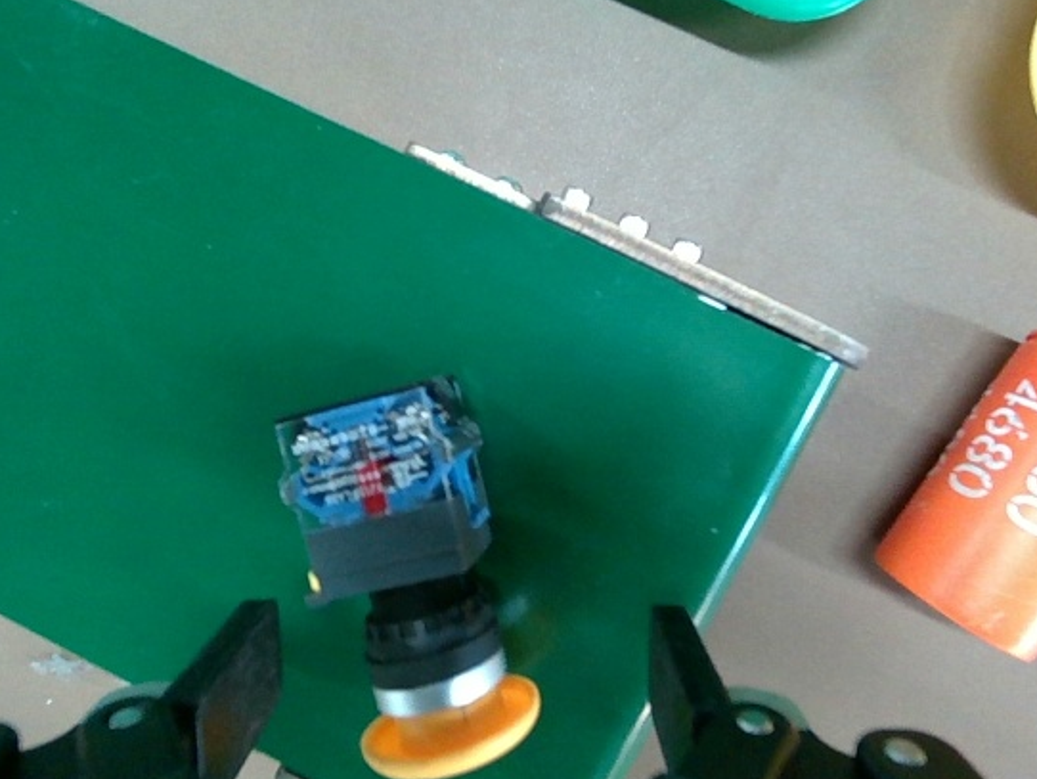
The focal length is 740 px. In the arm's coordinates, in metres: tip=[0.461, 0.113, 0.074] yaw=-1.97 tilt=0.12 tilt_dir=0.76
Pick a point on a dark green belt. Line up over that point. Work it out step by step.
Dark green belt: at (131, 265)
Going straight down, the gripper lands at: (470, 632)
Error right in the image: about -0.082 m
Error up in the image: about 0.083 m
Image right, in the arm's axes = (cos(yaw), sin(yaw)) = (cos(-1.97), sin(-1.97)) = (-0.389, -0.921)
Image up, in the arm's axes = (-sin(yaw), cos(yaw)) = (0.921, -0.389)
Move = error right * image right + error up * image up = -0.082 * (-0.389, -0.921) + 0.083 * (0.921, -0.389) = (0.108, 0.043) m
New position = tip + move = (0.461, 0.113) + (0.108, 0.043) = (0.569, 0.156) m
Distance to move = sqrt(0.108^2 + 0.043^2) = 0.116 m
Already lined up (within 0.02 m)? 0.116 >= 0.02, so no
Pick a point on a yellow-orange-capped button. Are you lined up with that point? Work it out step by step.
Yellow-orange-capped button: at (391, 533)
Going straight down, the gripper lands at: (470, 632)
Error right in the image: about -0.014 m
Error up in the image: about 0.026 m
Image right, in the arm's axes = (cos(yaw), sin(yaw)) = (cos(-1.97), sin(-1.97)) = (-0.389, -0.921)
Image up, in the arm's axes = (-sin(yaw), cos(yaw)) = (0.921, -0.389)
Move = error right * image right + error up * image up = -0.014 * (-0.389, -0.921) + 0.026 * (0.921, -0.389) = (0.029, 0.003) m
New position = tip + move = (0.461, 0.113) + (0.029, 0.003) = (0.490, 0.116) m
Distance to move = sqrt(0.029^2 + 0.003^2) = 0.029 m
Lined up (within 0.02 m)? 0.029 >= 0.02, so no
